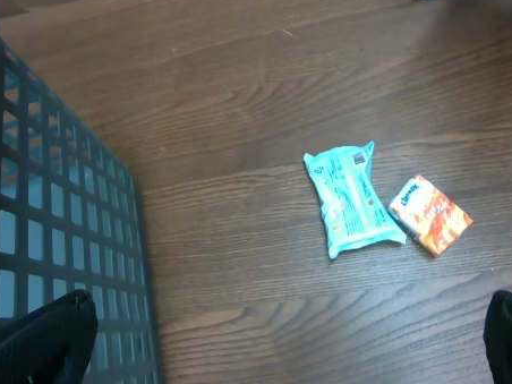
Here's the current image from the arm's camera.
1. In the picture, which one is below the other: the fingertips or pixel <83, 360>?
pixel <83, 360>
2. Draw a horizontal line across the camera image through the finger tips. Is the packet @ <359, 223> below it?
no
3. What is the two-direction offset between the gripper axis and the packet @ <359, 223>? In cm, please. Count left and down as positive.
(-8.0, 14.1)
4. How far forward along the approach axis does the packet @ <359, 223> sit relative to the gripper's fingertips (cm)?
26.1
